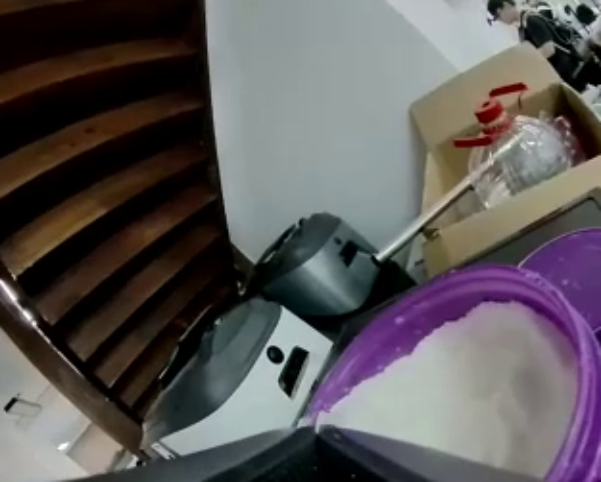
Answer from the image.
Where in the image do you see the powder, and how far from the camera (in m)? (484, 377), 0.13 metres
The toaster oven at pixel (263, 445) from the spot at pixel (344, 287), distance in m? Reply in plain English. This image doesn't seem to have a toaster oven in it.
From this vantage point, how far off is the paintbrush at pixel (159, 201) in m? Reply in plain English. There isn't a paintbrush in this view.
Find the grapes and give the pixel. I can't spot any grapes.
